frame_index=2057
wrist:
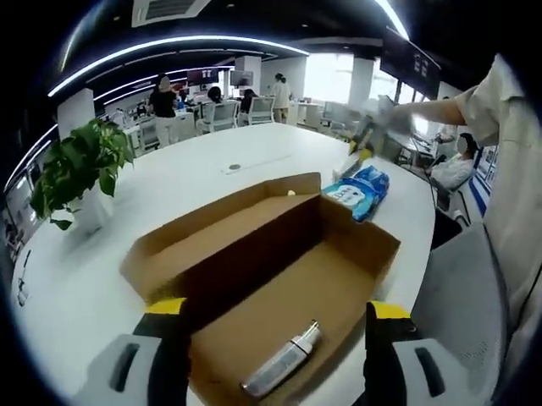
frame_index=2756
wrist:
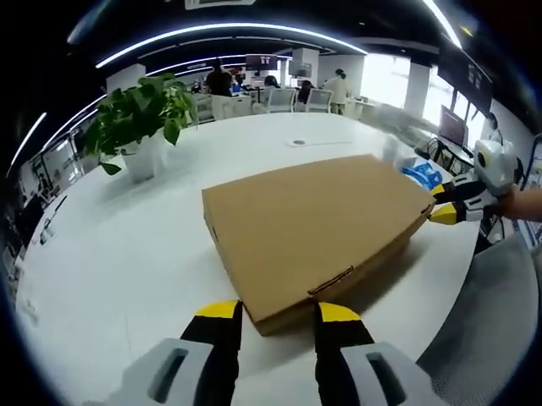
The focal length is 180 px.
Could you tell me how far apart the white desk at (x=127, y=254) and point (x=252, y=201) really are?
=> 254 mm
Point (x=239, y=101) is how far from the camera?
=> 2397 mm
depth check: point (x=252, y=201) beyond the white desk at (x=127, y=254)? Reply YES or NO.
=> NO
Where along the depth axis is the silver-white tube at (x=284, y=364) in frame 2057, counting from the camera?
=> 146 mm
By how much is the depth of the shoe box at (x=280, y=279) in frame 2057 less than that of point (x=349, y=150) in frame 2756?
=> 276 mm
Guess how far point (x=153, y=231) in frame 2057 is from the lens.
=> 257 mm
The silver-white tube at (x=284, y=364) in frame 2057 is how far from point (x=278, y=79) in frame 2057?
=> 3791 mm
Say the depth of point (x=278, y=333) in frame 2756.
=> 162 mm
